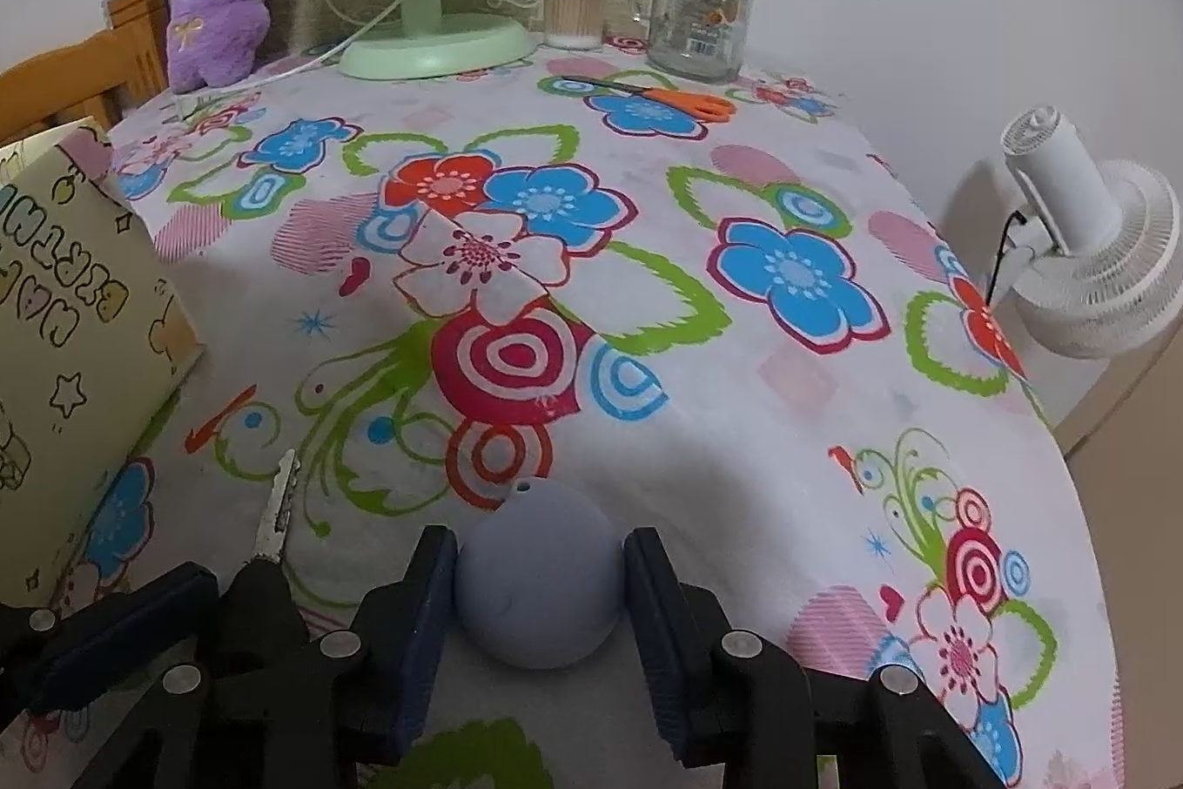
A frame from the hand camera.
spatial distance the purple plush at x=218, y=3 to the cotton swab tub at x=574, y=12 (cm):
34.8
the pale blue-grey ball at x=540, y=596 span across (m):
0.041
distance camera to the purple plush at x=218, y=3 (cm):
33.7
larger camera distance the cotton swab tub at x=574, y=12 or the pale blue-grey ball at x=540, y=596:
cotton swab tub
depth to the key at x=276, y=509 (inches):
5.2
